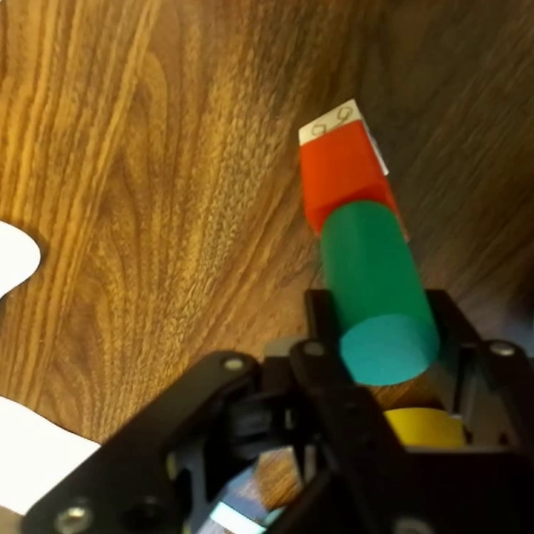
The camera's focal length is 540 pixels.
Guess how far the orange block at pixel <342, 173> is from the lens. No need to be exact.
Its depth is about 20 centimetres.
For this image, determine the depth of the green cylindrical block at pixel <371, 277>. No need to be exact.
Maybe 15 centimetres.
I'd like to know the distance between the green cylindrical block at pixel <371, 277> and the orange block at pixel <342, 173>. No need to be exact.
Approximately 6 centimetres.
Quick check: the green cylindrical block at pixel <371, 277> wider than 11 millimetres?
yes
